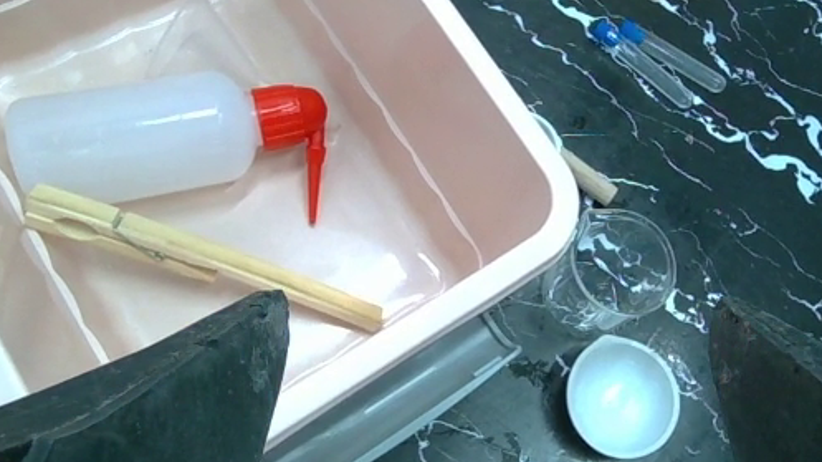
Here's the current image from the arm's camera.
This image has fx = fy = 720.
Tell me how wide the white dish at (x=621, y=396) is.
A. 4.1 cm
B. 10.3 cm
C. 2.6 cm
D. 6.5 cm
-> D.
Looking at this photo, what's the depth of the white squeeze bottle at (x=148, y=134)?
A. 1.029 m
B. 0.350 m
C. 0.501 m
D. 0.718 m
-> B.
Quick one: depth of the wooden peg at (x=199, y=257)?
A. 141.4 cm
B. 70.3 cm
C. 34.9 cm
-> C.
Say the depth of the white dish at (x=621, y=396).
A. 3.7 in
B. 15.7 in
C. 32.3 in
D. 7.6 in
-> B.
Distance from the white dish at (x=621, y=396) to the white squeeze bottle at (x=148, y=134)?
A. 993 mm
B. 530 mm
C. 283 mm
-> C.
